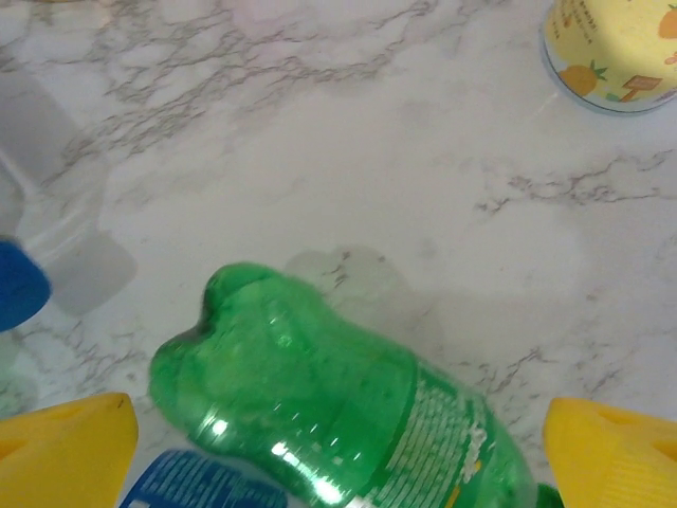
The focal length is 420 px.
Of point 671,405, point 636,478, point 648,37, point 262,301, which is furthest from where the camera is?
point 671,405

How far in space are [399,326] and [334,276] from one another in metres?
0.035

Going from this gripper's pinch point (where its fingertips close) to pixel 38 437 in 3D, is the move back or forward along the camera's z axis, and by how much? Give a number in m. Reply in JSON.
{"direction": "back", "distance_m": 0.023}

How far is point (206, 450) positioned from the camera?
0.124 metres

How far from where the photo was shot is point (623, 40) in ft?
0.535

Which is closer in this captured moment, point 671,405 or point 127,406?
point 127,406

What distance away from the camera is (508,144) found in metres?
0.194

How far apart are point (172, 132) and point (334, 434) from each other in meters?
0.151

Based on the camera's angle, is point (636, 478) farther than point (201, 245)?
No

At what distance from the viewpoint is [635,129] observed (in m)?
0.197

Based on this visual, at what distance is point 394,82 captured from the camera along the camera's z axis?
0.198 m

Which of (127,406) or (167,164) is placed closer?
(127,406)

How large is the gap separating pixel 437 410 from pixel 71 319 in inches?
6.09

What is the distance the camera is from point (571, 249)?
187mm

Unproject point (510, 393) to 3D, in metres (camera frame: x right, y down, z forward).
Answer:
(0.073, 0.058, 0.176)

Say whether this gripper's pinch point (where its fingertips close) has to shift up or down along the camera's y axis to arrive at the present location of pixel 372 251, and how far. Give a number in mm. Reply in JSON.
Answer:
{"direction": "up", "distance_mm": 39}

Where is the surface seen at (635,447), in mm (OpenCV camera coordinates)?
(49, 31, 68)

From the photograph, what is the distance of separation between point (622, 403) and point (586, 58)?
150 mm

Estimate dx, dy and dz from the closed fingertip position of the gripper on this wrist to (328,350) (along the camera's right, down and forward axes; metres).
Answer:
(-0.004, -0.008, 0.031)

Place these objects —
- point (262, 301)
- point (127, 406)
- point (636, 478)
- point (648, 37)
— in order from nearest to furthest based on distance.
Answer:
point (636, 478) → point (127, 406) → point (262, 301) → point (648, 37)

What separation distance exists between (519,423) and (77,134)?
0.235 metres

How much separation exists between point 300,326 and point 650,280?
0.163 meters

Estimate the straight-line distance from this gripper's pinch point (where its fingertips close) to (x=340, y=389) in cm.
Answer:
2.6

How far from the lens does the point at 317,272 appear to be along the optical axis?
0.182m

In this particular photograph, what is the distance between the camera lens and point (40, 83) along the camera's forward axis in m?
0.194

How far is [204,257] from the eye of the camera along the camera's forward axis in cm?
18.2

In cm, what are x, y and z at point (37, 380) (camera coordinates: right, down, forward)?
(-12.6, 5.1, 17.2)
